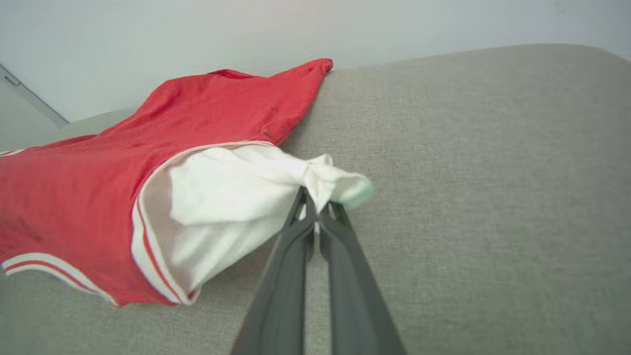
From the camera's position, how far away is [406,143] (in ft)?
0.720

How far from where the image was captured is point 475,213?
0.549 feet

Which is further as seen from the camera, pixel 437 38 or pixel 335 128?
pixel 437 38

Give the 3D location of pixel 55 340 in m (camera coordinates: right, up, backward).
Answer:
(-0.213, -0.137, -0.180)

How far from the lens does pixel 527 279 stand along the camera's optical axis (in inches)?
5.40

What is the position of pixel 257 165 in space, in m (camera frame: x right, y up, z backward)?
(-0.029, 0.005, -0.121)

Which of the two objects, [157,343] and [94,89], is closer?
[157,343]

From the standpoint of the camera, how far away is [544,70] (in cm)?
26.0

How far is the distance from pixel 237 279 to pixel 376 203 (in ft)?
0.388

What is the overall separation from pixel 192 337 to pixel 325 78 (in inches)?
12.56

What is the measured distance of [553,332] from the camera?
12.0cm

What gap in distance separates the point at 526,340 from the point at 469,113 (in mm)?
190

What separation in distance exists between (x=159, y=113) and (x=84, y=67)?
476 mm

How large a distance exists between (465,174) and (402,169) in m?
0.048

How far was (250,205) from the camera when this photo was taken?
0.114 m

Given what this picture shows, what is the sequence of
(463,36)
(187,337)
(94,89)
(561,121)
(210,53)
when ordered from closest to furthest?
1. (187,337)
2. (561,121)
3. (463,36)
4. (210,53)
5. (94,89)

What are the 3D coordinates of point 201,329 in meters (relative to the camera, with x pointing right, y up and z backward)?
(-0.076, -0.105, -0.159)

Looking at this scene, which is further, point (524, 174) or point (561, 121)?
point (561, 121)

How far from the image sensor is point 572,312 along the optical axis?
12.3cm

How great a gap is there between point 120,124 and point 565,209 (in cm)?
52.8

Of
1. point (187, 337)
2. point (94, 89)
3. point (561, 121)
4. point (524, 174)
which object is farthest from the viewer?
point (94, 89)

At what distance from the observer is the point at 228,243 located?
12.6cm

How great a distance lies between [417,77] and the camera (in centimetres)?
29.1
